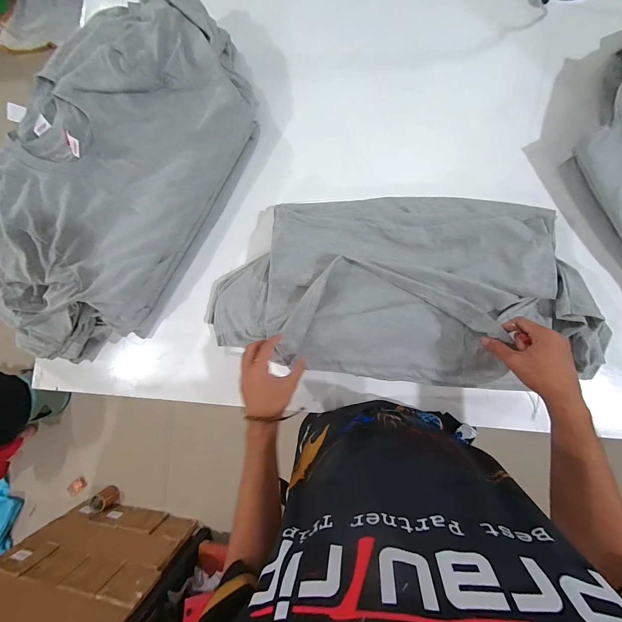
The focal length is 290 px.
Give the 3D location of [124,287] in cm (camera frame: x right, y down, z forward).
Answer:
(-34.0, -4.7, 53.6)

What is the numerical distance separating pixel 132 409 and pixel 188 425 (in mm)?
287

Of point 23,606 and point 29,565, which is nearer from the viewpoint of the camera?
point 23,606

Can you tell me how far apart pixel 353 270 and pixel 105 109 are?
1.710 ft

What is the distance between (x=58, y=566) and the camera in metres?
1.167

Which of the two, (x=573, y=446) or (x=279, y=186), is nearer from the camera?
(x=573, y=446)

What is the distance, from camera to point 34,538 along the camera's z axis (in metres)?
1.267

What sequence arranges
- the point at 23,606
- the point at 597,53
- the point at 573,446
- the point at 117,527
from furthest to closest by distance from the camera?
the point at 117,527 → the point at 23,606 → the point at 597,53 → the point at 573,446

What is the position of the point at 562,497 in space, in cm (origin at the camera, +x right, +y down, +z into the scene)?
(31.7, 23.2, 35.7)

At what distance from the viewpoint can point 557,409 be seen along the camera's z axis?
0.364 m

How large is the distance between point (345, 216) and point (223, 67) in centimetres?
35.9

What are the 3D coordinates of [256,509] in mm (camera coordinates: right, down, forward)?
(-73, 272, 411)

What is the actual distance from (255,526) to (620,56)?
3.318 ft

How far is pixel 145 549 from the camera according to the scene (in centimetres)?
126.3

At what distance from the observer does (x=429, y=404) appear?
550 mm

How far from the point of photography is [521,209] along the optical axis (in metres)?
0.518

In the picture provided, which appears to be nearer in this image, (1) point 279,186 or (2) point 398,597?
(2) point 398,597

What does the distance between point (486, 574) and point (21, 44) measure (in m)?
2.935

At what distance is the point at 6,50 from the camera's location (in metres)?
1.720

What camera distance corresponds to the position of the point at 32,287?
0.534m

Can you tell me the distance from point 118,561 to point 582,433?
1629mm

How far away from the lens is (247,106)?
556 mm

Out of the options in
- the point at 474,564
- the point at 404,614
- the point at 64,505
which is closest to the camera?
the point at 404,614
